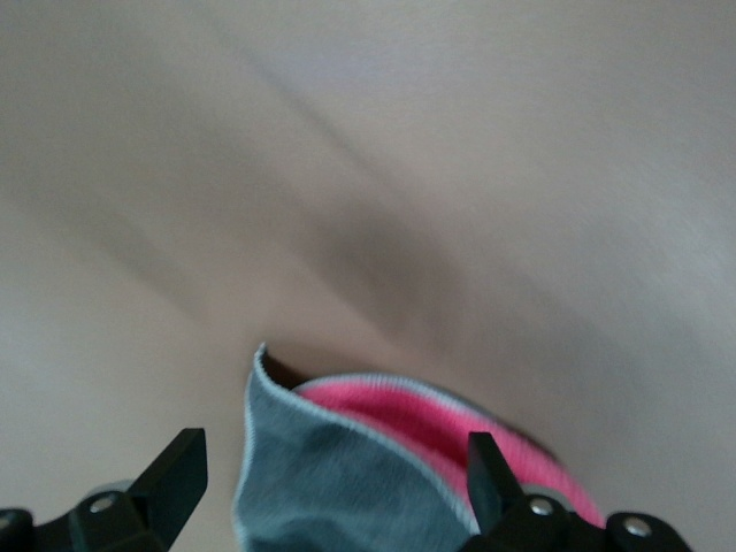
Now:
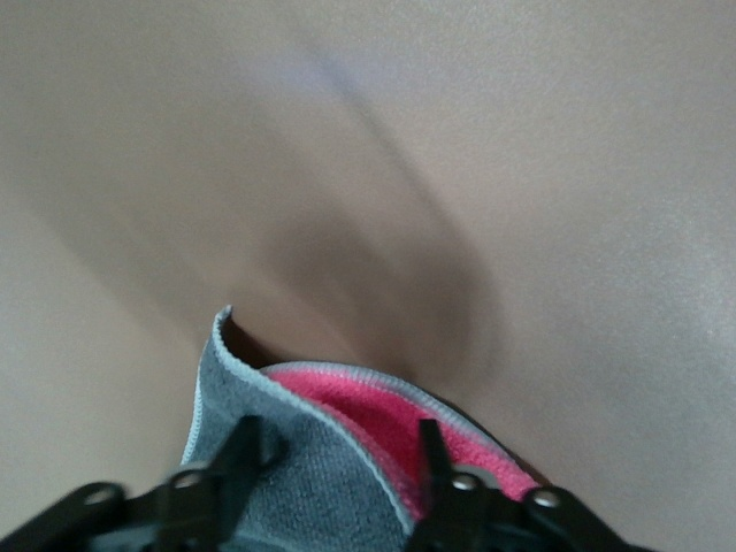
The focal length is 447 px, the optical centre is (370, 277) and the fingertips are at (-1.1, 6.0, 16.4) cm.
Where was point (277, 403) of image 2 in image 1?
[312, 417]
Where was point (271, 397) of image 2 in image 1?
[307, 413]
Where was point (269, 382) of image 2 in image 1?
[304, 401]
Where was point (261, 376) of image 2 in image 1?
[297, 397]
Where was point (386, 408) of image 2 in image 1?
[397, 403]
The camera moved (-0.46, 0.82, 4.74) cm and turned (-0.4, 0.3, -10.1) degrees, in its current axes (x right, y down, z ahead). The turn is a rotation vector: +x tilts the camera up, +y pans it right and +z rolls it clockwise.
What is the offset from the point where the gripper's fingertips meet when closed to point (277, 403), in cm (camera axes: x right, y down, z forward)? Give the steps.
Match in image 1: (312, 417)
Lens distortion: small
Corrected for the turn = (312, 417) rotated by (0.4, -0.3, 10.1) degrees = (286, 401)
Shift in x = 286 - 277 = 9 px, too small to triangulate
Depth ≈ 14.6 cm
Right of the camera = (x - centre x) × depth / focal length = (277 - 370) × 14.6 / 447 = -3.0 cm
Down from the camera = (y - centre y) × depth / focal length = (403 - 277) × 14.6 / 447 = 4.1 cm
Offset = (right, down, depth) - fingertips = (-3.0, 4.1, 14.6) - (-1.1, 6.0, 16.4) = (-1.9, -1.9, -1.8) cm
Between the fingers? no
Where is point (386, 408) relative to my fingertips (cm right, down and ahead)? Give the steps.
Match in image 1: (397, 403)
Lens distortion: small
Corrected for the turn = (397, 403) rotated by (0.4, -0.3, 10.1) degrees = (372, 402)
Shift in x = 372 - 386 = -14 px
Pixels from centre = 372 - 370 = 2 px
Depth = (focal length × move right - pixels from centre × move ahead) / shift = (447 × (-0.46) - 2 × 4.74) / (-14) = (-205.62 - 9.48) / (-14) = -215.1 / (-14) = 15.4 cm
Right of the camera = (x - centre x) × depth / focal length = (386 - 370) × 15.4 / 447 = 0.6 cm
Down from the camera = (y - centre y) × depth / focal length = (408 - 277) × 15.4 / 447 = 4.5 cm
Offset = (right, down, depth) - fingertips = (0.6, 4.5, 15.4) - (-1.1, 6.0, 16.4) = (1.7, -1.5, -1.0) cm
Between the fingers? maybe
